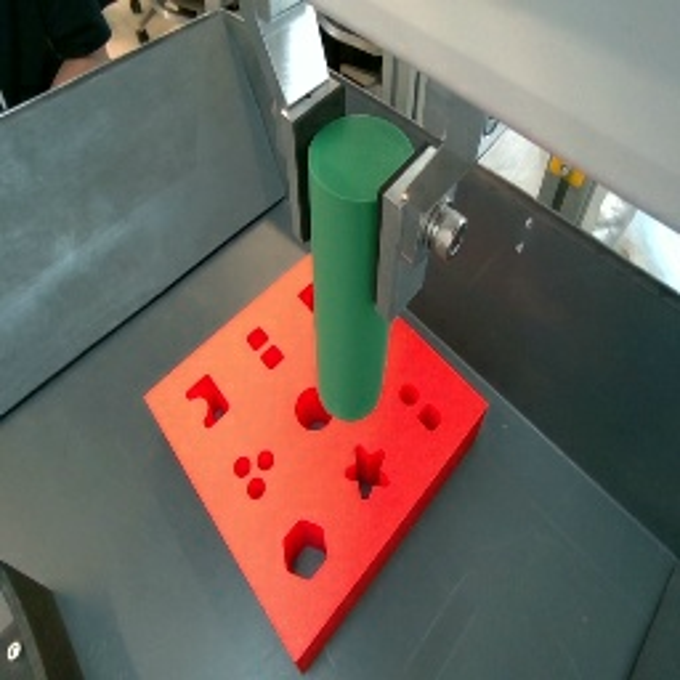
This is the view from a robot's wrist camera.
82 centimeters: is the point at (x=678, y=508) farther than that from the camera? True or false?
false
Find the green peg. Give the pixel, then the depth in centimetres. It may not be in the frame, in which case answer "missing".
(x=354, y=280), 13.5 centimeters
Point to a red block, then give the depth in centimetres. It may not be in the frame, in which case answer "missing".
(x=269, y=479), 35.0 centimeters
